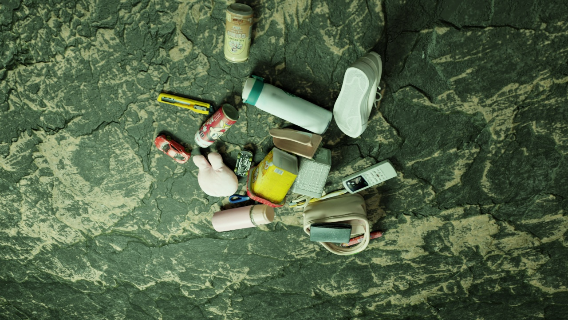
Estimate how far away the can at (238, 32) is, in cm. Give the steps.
Edges: (240, 3), (236, 62)
Actual size parallel to the image plane ≈ 13.2 cm
Size in pixels = √((240 − 236)² + (62 − 3)²) = 59 px
Focal length ≈ 410 px
Distance from the camera = focal length × actual size / size in pixels = 410 × 13.2 / 59 = 91.7 cm
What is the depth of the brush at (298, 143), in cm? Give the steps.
Edges: (269, 131), (319, 146)
Actual size parallel to the image plane ≈ 13.4 cm
Size in pixels = √((319 − 269)² + (146 − 131)²) = 52 px
Distance from the camera = focal length × actual size / size in pixels = 410 × 13.4 / 52 = 105.7 cm
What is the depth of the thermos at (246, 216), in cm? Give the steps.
Edges: (211, 222), (274, 212)
Actual size parallel to the image plane ≈ 19.7 cm
Size in pixels = √((274 − 211)² + (222 − 212)²) = 64 px
Distance from the camera = focal length × actual size / size in pixels = 410 × 19.7 / 64 = 126.2 cm
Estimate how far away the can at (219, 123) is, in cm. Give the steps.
Edges: (197, 144), (235, 107)
Actual size parallel to the image plane ≈ 13.8 cm
Size in pixels = √((235 − 197)² + (144 − 107)²) = 53 px
Distance from the camera = focal length × actual size / size in pixels = 410 × 13.8 / 53 = 106.8 cm
